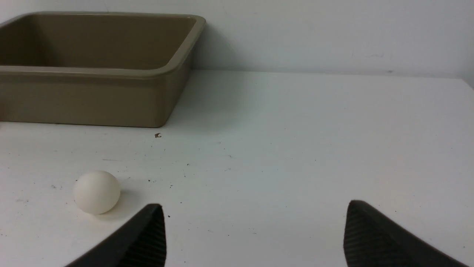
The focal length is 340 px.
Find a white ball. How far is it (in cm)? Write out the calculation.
Position in the image: (97, 186)
Edge pixels: (92, 171), (101, 213)
Size in pixels = sqrt((101 - 92)^2 + (213 - 171)^2) = 43 px
Physical size ≈ 3.9 cm
Depth = focal length * physical size / size in pixels = 340 * 3.9 / 43 = 30.8 cm
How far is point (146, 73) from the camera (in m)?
0.36
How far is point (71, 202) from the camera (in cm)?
33.3
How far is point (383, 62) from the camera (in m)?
0.57
